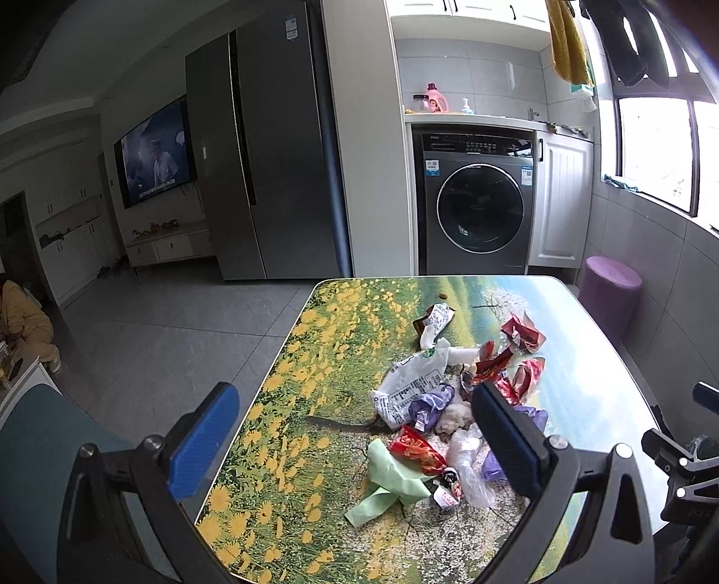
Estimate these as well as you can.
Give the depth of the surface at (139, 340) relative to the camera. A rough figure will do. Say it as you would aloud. one hundred thirty-seven centimetres
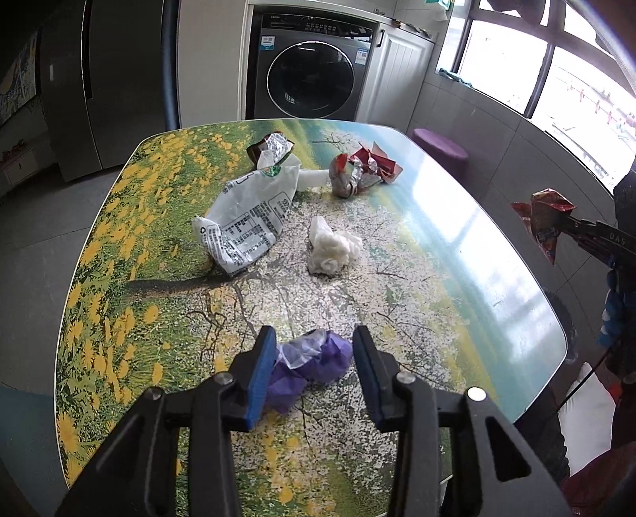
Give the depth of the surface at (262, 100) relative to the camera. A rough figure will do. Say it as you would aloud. one hundred five centimetres
